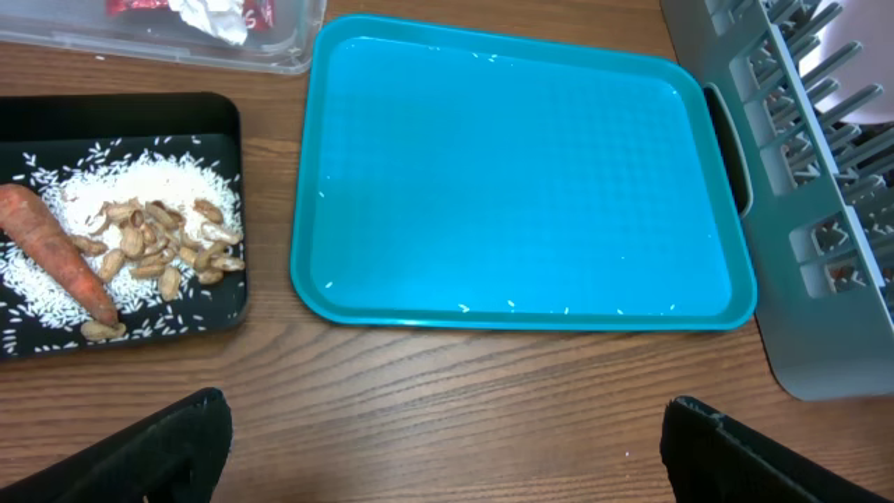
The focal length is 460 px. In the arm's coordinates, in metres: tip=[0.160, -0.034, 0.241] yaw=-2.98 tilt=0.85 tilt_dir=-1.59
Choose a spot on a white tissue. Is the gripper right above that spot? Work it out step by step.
White tissue: at (206, 20)
Where the gripper would land: (371, 425)
Error right in the picture ≈ -0.165 m
Error up in the picture ≈ 0.318 m
Picture right, in the arm's axes = (cos(yaw), sin(yaw)) = (cos(-2.98), sin(-2.98)) = (-0.987, -0.161)
Picture up, in the arm's axes = (-sin(yaw), cos(yaw)) = (0.161, -0.987)
Move = error right · picture right + error up · picture up = -0.165 · (-0.987, -0.161) + 0.318 · (0.161, -0.987) = (0.214, -0.287) m
Target = tip + move = (0.160, -0.034) + (0.214, -0.287) = (0.374, -0.321) m
Length of the move = √(0.214² + (-0.287)²) = 0.358 m
Lined up (within 0.02 m)? 0.358 ≥ 0.02, so no
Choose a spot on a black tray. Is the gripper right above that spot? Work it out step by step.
Black tray: at (53, 126)
Where the gripper would land: (371, 425)
Error right in the picture ≈ -0.252 m
Error up in the picture ≈ 0.204 m
Picture right, in the arm's axes = (cos(yaw), sin(yaw)) = (cos(-2.98), sin(-2.98)) = (-0.987, -0.161)
Picture up, in the arm's axes = (-sin(yaw), cos(yaw)) = (0.161, -0.987)
Move = error right · picture right + error up · picture up = -0.252 · (-0.987, -0.161) + 0.204 · (0.161, -0.987) = (0.282, -0.161) m
Target = tip + move = (0.160, -0.034) + (0.282, -0.161) = (0.442, -0.195) m
Length of the move = √(0.282² + (-0.161)²) = 0.325 m
Lined up (within 0.02 m)? 0.325 ≥ 0.02, so no
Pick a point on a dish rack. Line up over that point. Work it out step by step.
Dish rack: at (808, 162)
Where the gripper would land: (371, 425)
Error right in the picture ≈ 0.350 m
Error up in the picture ≈ 0.214 m
Picture right, in the arm's axes = (cos(yaw), sin(yaw)) = (cos(-2.98), sin(-2.98)) = (-0.987, -0.161)
Picture up, in the arm's axes = (-sin(yaw), cos(yaw)) = (0.161, -0.987)
Move = error right · picture right + error up · picture up = 0.350 · (-0.987, -0.161) + 0.214 · (0.161, -0.987) = (-0.311, -0.268) m
Target = tip + move = (0.160, -0.034) + (-0.311, -0.268) = (-0.151, -0.302) m
Length of the move = √((-0.311)² + (-0.268)²) = 0.411 m
Lined up before the move (within 0.02 m)? 0.411 ≥ 0.02, so no
